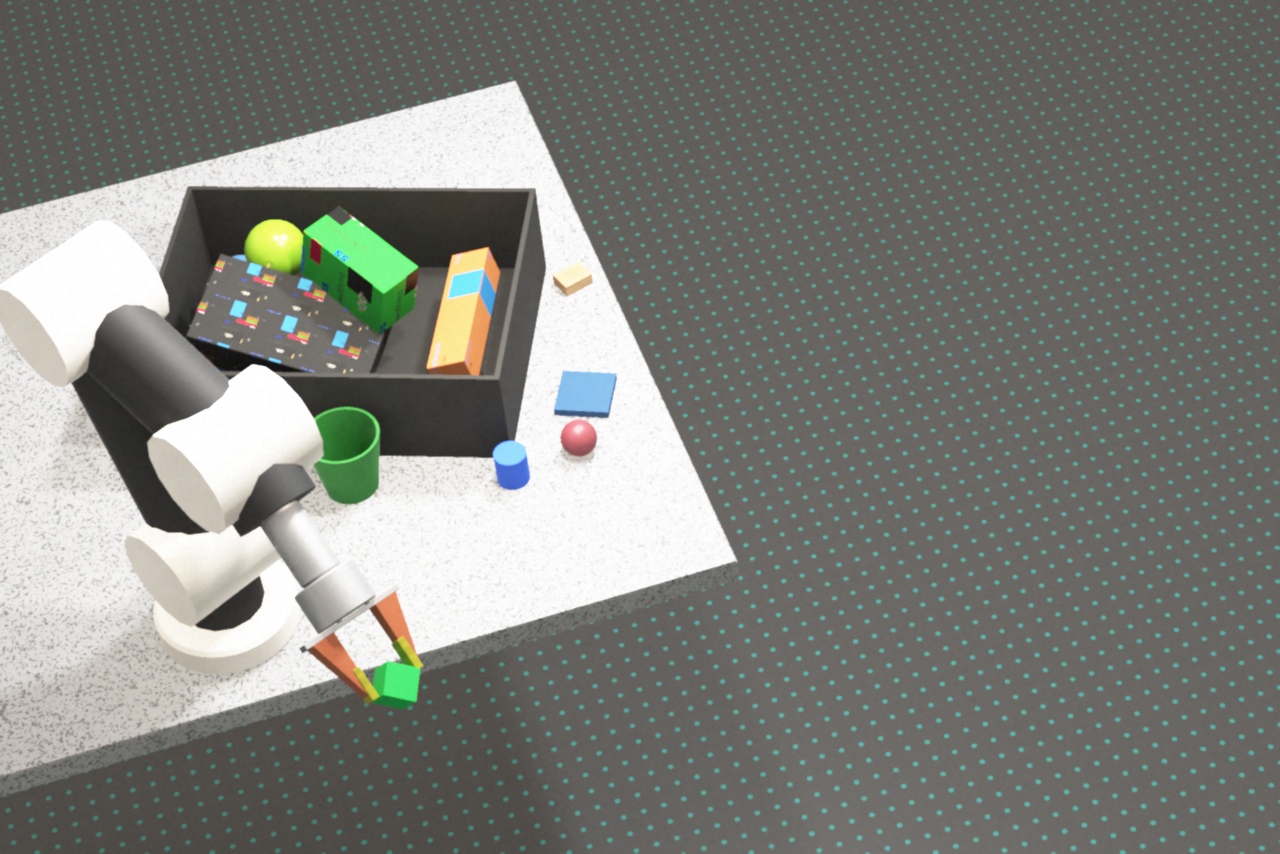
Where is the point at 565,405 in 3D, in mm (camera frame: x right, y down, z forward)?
(-81, -23, 2768)

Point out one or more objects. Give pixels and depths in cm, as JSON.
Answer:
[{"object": "cylinder", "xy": [511, 465], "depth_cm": 267.2}]

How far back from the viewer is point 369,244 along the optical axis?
2.767 meters

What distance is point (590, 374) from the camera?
2798 millimetres

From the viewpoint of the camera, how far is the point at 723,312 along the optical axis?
12.852 ft

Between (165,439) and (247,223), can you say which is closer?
(165,439)

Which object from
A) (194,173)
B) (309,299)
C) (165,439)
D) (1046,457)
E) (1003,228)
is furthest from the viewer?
(1003,228)

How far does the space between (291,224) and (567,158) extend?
4.584ft

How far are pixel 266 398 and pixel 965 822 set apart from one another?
1289mm

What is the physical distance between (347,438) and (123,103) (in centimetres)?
185.8

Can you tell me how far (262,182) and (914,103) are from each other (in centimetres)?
148.2

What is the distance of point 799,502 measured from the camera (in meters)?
3.636

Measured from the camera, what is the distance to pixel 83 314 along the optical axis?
232.6 centimetres

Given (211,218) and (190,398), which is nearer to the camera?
(190,398)

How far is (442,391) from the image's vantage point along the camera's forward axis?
2.667m

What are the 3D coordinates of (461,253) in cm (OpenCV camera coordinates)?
(-20.5, -19.9, 292.6)

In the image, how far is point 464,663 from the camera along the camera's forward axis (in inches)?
137.04

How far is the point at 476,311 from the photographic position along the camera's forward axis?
9.119 ft
